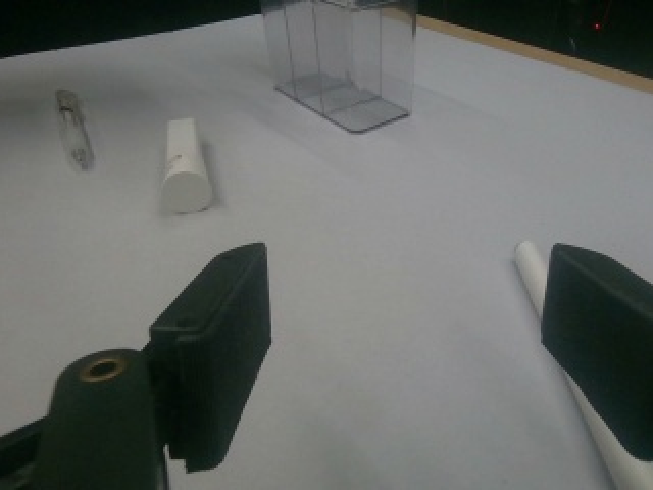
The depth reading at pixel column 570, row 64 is 473 millimeters.
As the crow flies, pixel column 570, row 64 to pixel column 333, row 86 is 317 millimeters.
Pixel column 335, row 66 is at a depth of 309 millimeters.
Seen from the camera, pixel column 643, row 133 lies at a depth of 313 millimeters.
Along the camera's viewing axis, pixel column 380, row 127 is 339 millimeters out.
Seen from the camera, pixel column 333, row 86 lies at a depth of 324 millimeters.
